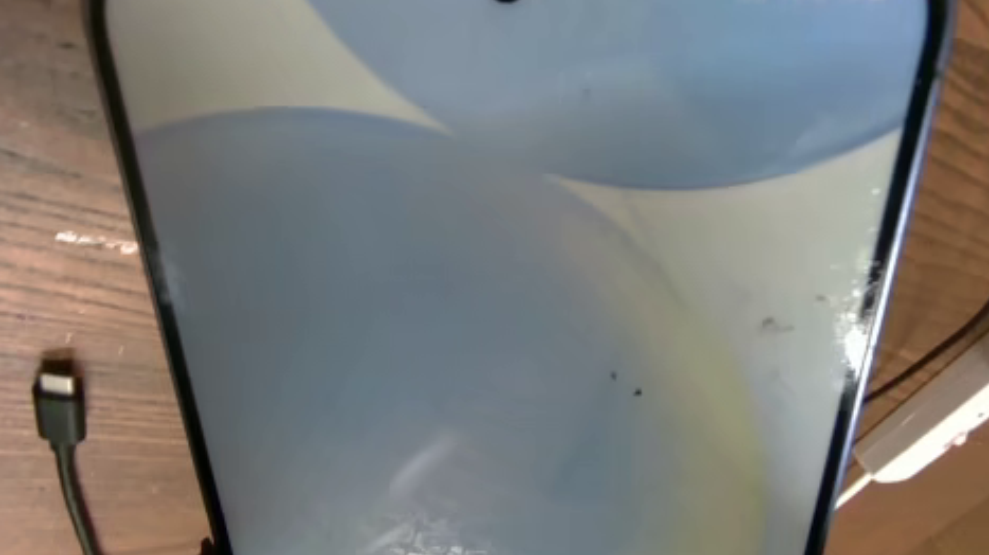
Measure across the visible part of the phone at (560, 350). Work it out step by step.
Physical span ~ 7.3 cm
Endpoints: (168, 350), (869, 350)
Span in pixels = 869 - 168 = 701 px
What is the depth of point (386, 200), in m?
0.064
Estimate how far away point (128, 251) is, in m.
0.167
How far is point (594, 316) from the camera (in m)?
0.070
